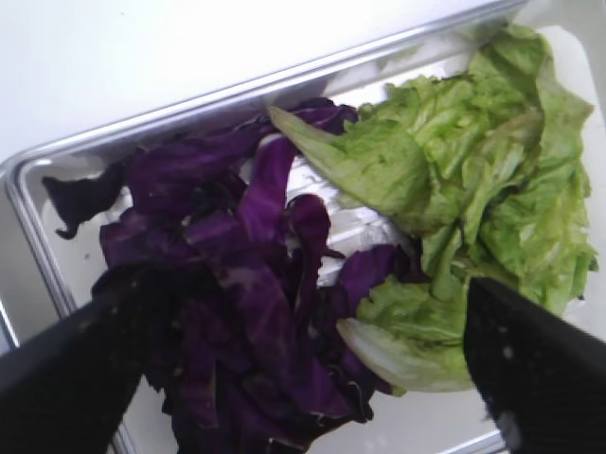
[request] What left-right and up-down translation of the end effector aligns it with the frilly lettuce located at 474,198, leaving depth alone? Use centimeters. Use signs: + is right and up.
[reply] (+5.9, +1.3)
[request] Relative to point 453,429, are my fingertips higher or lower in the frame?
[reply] higher
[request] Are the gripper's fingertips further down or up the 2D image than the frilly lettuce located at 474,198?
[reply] down
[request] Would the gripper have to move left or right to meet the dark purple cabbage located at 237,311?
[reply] left
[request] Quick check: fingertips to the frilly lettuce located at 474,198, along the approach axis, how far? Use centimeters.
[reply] 5.0
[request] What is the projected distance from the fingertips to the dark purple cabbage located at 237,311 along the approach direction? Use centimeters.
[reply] 2.7
